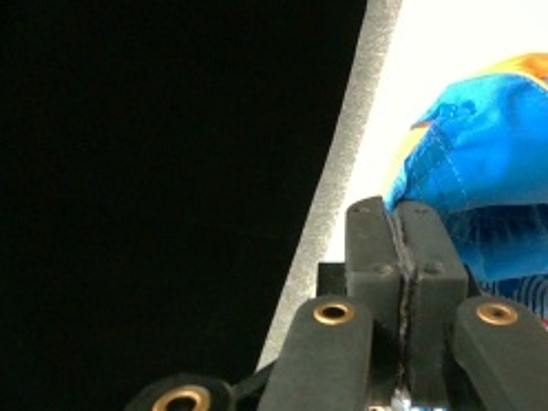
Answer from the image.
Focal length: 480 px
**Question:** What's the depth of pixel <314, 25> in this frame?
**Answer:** Around 1260 mm.

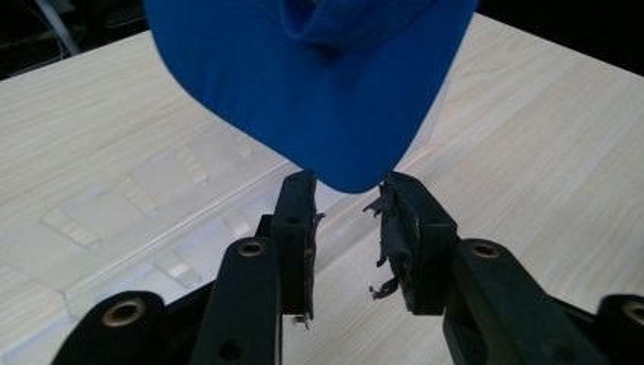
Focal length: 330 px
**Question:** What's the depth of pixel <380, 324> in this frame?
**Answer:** Around 205 mm.

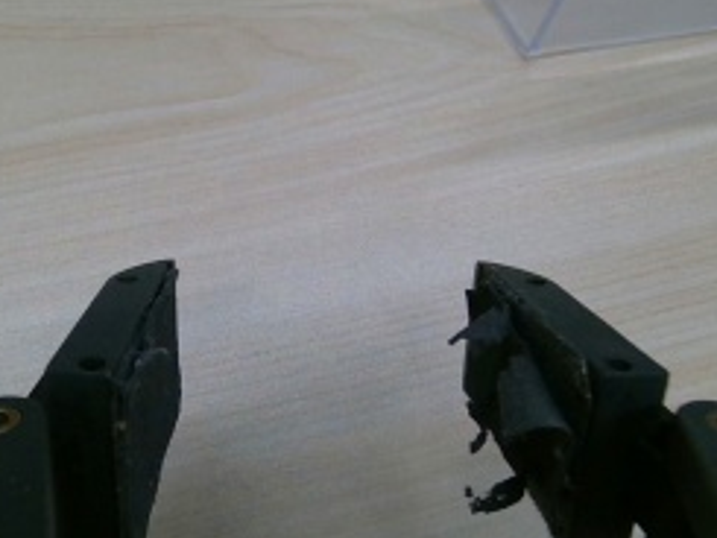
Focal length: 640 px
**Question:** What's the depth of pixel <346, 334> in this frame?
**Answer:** Around 140 mm.

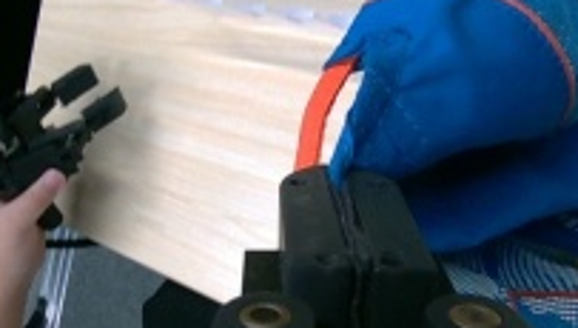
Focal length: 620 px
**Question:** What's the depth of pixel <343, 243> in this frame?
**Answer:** Around 88 mm.

